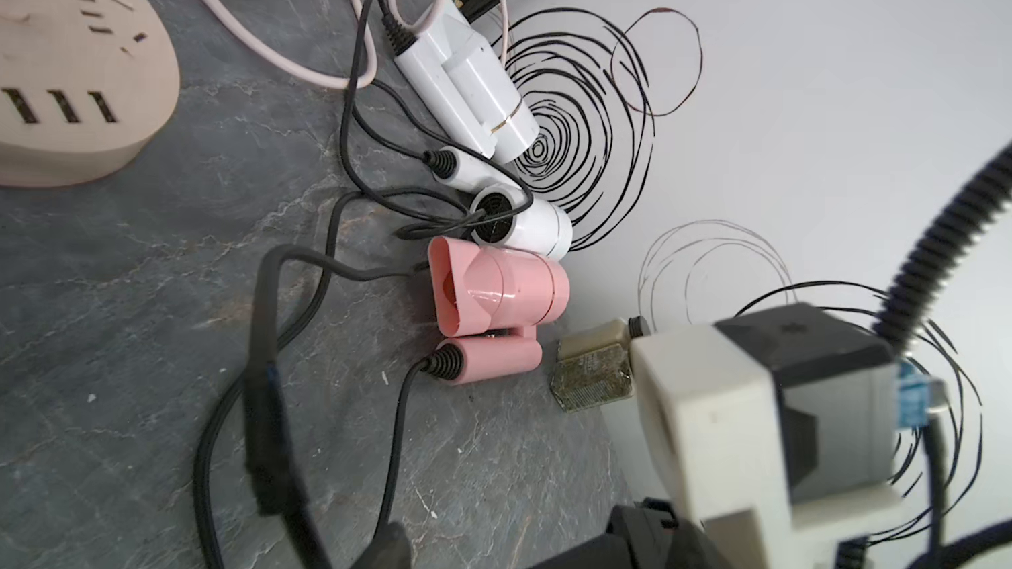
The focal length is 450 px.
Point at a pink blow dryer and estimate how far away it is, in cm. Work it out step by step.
Pixel: (499, 289)
Endpoints: (496, 248), (508, 374)
Size in pixels = √((508 - 496)² + (374 - 248)²) = 127 px
Physical size ≈ 10.1 cm
Depth = focal length · physical size / size in pixels = 450 · 10.1 / 127 = 35.8 cm
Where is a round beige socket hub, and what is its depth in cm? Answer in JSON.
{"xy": [37, 54], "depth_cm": 16.2}
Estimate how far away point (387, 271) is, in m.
0.33
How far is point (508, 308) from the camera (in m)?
0.36
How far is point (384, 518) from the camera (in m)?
0.25
